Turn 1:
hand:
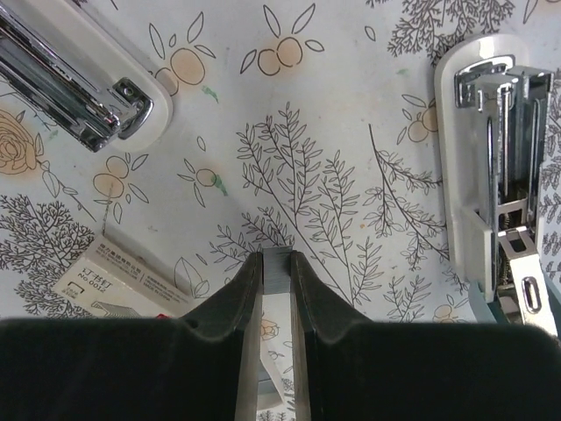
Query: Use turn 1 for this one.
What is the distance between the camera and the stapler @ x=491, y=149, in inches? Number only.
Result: 4.4
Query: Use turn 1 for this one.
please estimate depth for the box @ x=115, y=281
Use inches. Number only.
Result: 5.8
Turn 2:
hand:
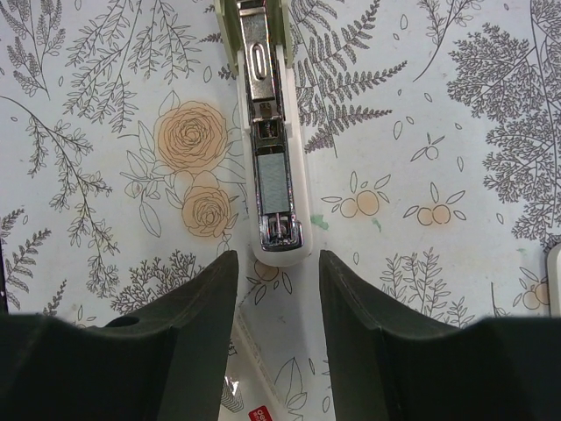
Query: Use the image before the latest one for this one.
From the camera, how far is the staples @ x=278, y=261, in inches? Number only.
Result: 6.1
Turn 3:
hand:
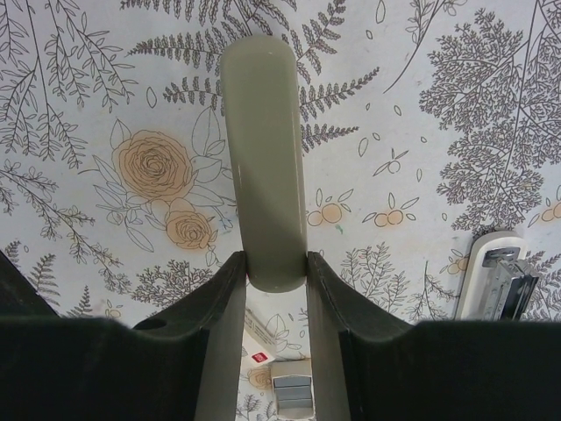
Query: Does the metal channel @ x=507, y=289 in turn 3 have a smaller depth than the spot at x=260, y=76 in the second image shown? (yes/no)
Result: no
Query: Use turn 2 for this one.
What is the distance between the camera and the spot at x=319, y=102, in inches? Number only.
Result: 7.1
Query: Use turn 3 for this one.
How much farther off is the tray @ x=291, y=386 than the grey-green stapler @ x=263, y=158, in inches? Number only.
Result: 5.0
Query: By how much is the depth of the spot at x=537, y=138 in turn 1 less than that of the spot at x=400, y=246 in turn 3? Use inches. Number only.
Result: 4.0
